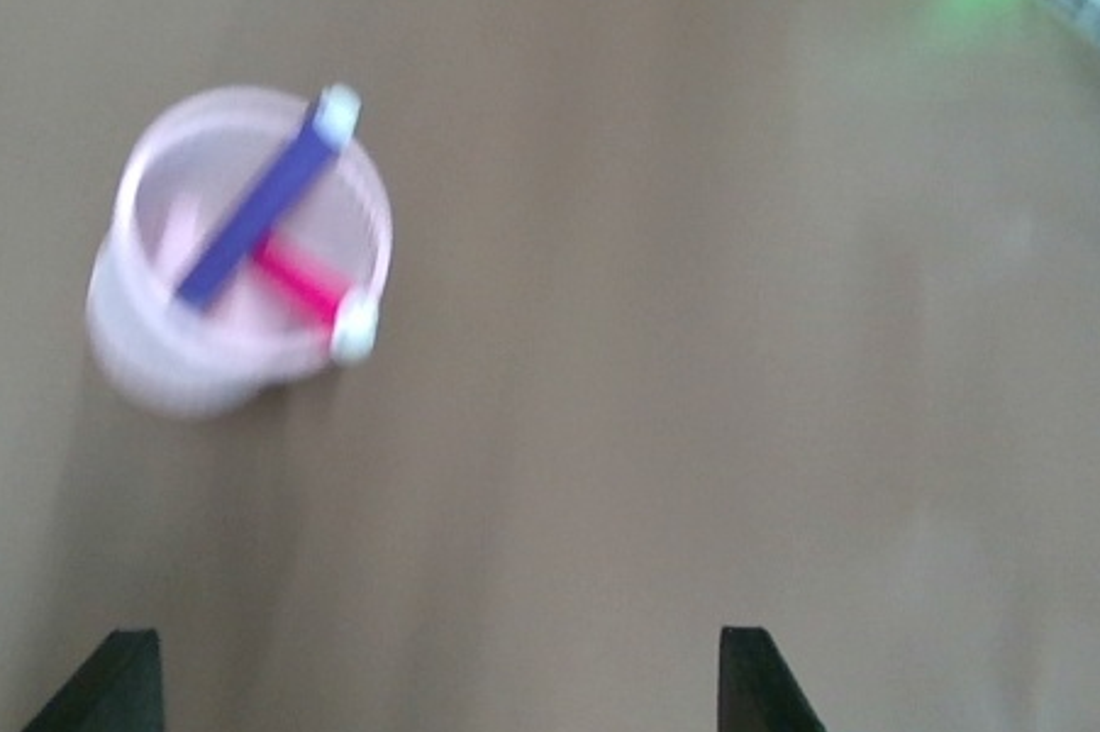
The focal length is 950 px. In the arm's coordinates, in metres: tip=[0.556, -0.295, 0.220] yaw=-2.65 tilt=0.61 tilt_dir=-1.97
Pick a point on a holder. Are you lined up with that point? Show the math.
Holder: pixel (154, 350)
Where the gripper would land if lowered vertically: (191, 609)
Error right in the image ≈ -0.029 m
Error up in the image ≈ 0.086 m
Image right, in the arm's axes = (cos(yaw), sin(yaw)) = (cos(-2.65), sin(-2.65)) = (-0.882, -0.472)
Image up, in the arm's axes = (-sin(yaw), cos(yaw)) = (0.472, -0.882)
Move = error right × image right + error up × image up = -0.029 × (-0.882, -0.472) + 0.086 × (0.472, -0.882) = (0.066, -0.062) m
Goal = tip + move = (0.556, -0.295) + (0.066, -0.062) = (0.622, -0.357) m
Length of the move = √(0.066² + (-0.062)²) = 0.091 m
Lined up (within 0.02 m)? 0.091 ≥ 0.02, so no
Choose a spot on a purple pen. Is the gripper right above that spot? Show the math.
Purple pen: pixel (262, 206)
Where the gripper would land if lowered vertically: (191, 609)
Error right in the image ≈ -0.004 m
Error up in the image ≈ 0.129 m
Image right, in the arm's axes = (cos(yaw), sin(yaw)) = (cos(-2.65), sin(-2.65)) = (-0.882, -0.472)
Image up, in the arm's axes = (-sin(yaw), cos(yaw)) = (0.472, -0.882)
Move = error right × image right + error up × image up = -0.004 × (-0.882, -0.472) + 0.129 × (0.472, -0.882) = (0.064, -0.112) m
Goal = tip + move = (0.556, -0.295) + (0.064, -0.112) = (0.620, -0.407) m
Length of the move = √(0.064² + (-0.112)²) = 0.129 m
Lined up (within 0.02 m)? 0.129 ≥ 0.02, so no
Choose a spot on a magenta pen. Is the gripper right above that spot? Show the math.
Magenta pen: pixel (301, 286)
Where the gripper would land if lowered vertically: (191, 609)
Error right in the image ≈ 0.017 m
Error up in the image ≈ 0.110 m
Image right, in the arm's axes = (cos(yaw), sin(yaw)) = (cos(-2.65), sin(-2.65)) = (-0.882, -0.472)
Image up, in the arm's axes = (-sin(yaw), cos(yaw)) = (0.472, -0.882)
Move = error right × image right + error up × image up = 0.017 × (-0.882, -0.472) + 0.110 × (0.472, -0.882) = (0.037, -0.105) m
Goal = tip + move = (0.556, -0.295) + (0.037, -0.105) = (0.593, -0.400) m
Length of the move = √(0.037² + (-0.105)²) = 0.111 m
Lined up (within 0.02 m)? 0.111 ≥ 0.02, so no
